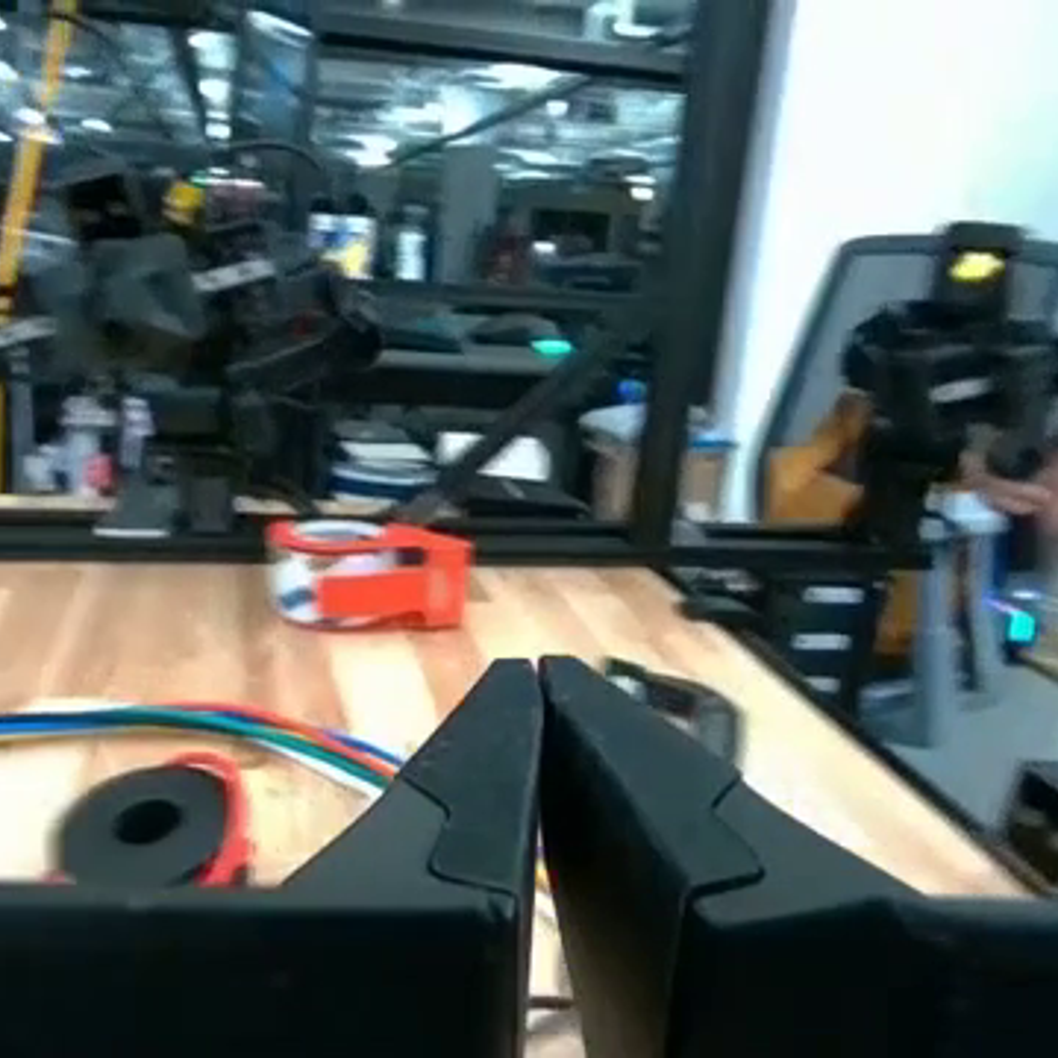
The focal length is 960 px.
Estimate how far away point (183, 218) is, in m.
0.60
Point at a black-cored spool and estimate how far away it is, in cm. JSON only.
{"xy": [139, 836], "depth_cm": 35.8}
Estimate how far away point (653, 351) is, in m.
0.76
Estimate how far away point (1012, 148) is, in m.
2.99
